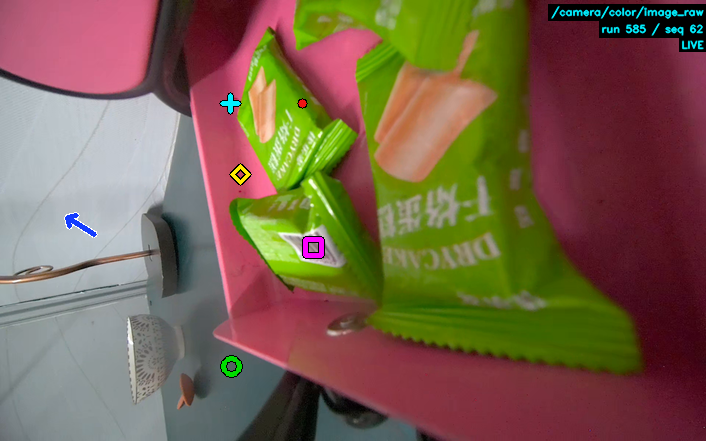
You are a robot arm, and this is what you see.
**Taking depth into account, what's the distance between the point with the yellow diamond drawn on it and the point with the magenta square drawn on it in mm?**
88

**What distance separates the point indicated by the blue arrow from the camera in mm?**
424

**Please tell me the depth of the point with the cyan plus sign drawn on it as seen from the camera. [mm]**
154

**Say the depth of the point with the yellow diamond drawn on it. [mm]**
150

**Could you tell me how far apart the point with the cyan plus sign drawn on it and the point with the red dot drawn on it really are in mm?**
78

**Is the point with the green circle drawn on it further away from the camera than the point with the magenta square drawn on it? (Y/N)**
Y.

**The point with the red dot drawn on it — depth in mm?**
104

